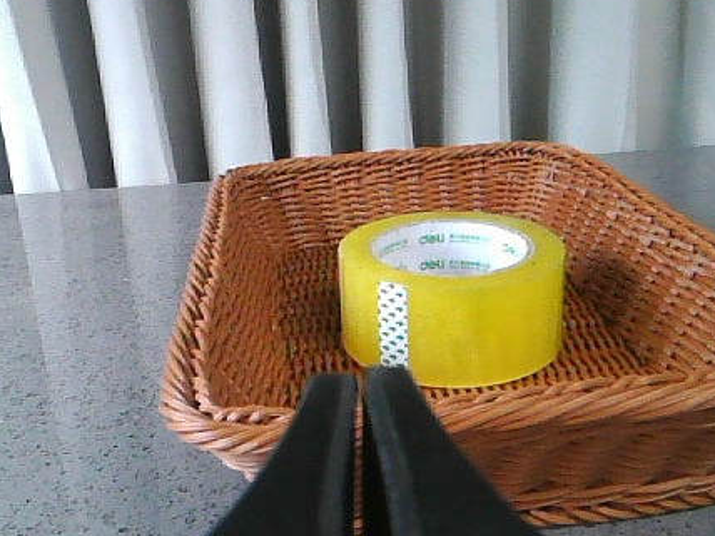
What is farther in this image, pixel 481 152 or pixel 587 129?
pixel 587 129

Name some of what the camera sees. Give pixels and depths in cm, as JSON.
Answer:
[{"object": "yellow tape", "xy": [451, 296], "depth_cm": 35.0}, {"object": "brown wicker basket", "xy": [256, 424], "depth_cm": 24.6}]

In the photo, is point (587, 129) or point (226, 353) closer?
point (226, 353)

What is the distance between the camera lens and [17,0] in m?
0.685

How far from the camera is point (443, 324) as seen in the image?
1.162ft

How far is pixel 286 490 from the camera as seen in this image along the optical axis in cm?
8.4

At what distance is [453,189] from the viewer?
549mm

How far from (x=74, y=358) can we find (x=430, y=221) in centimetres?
20.0

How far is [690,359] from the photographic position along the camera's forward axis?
0.351 m

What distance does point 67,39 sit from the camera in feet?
2.374

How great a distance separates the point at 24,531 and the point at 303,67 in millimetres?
505

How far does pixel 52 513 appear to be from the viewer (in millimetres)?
320

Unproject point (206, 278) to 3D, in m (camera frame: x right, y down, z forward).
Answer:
(-0.067, 0.004, 0.366)

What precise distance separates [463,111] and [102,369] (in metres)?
0.446

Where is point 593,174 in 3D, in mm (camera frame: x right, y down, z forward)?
(142, -56, 486)

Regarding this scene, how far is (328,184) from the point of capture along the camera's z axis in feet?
1.775

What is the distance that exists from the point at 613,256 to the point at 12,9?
0.536 metres

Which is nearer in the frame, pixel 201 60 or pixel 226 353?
pixel 226 353
